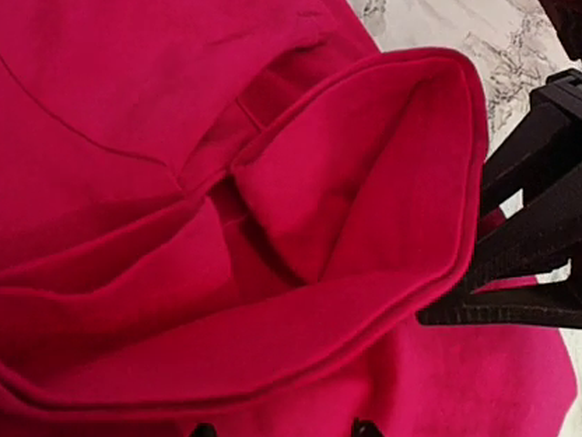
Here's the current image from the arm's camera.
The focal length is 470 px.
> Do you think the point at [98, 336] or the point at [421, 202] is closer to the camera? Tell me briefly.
The point at [98, 336] is closest.
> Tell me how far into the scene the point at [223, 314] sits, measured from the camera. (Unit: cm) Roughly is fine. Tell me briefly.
Roughly 12cm from the viewpoint.
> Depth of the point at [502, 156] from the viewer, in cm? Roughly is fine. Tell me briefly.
Somewhere near 15cm.
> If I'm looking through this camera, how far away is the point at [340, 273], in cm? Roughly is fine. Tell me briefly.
Its depth is about 15cm.
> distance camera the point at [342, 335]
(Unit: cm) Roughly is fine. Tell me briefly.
Estimated at 11cm.
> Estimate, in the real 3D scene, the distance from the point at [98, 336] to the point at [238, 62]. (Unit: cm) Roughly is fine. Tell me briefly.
10cm
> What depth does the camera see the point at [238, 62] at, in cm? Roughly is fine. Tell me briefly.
Roughly 15cm.
